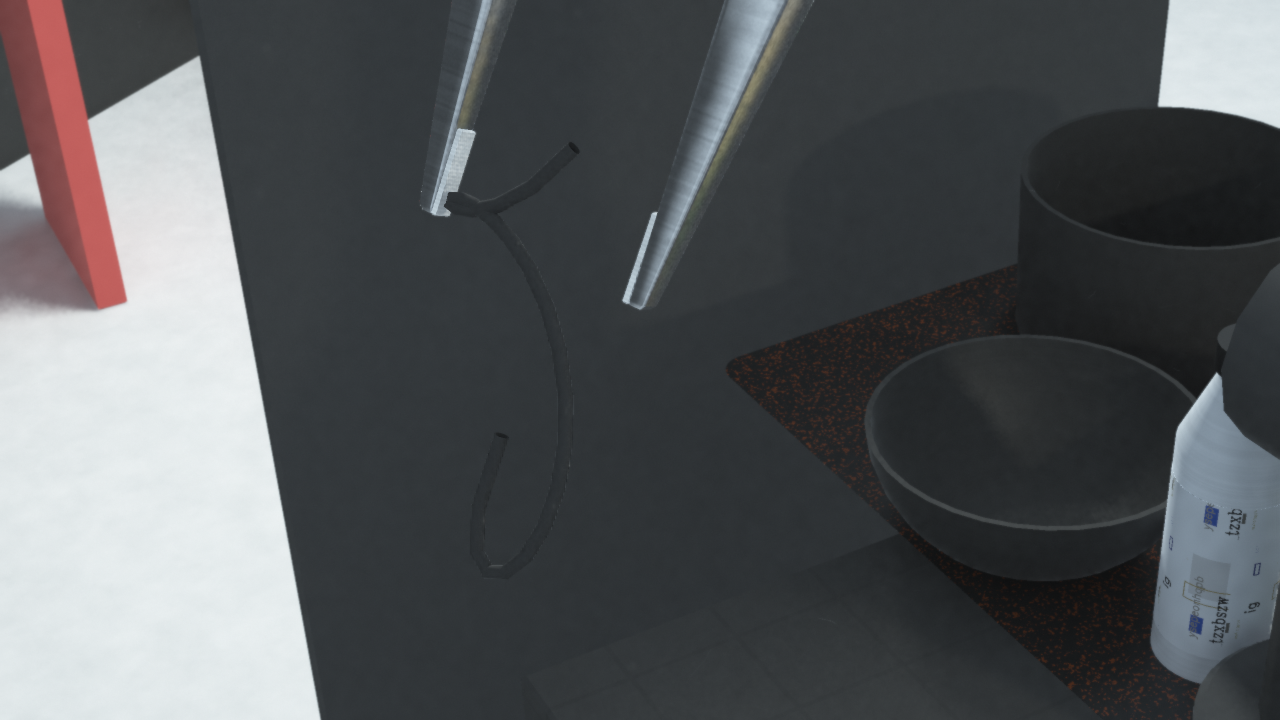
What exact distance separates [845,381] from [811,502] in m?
0.369

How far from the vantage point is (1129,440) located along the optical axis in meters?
0.968

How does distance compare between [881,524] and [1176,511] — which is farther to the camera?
[881,524]

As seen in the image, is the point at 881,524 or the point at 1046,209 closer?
the point at 1046,209

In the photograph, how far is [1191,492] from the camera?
31.97 inches

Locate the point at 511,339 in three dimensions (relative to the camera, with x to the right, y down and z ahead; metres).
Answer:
(-0.082, -0.013, 1.229)

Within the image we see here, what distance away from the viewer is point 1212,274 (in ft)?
3.267

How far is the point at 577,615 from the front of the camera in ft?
4.494

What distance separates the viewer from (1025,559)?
2.853 ft

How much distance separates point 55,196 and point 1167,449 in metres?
2.470

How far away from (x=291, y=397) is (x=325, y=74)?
206mm

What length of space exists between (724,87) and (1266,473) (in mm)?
439

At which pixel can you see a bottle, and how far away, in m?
[1216, 539], 0.814 m

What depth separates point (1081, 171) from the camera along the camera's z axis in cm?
113.8

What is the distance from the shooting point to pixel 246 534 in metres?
2.520

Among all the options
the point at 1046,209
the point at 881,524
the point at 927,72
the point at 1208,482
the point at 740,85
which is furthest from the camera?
the point at 881,524

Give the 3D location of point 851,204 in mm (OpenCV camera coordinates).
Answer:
(143, -105, 1311)

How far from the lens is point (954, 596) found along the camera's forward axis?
0.914 m
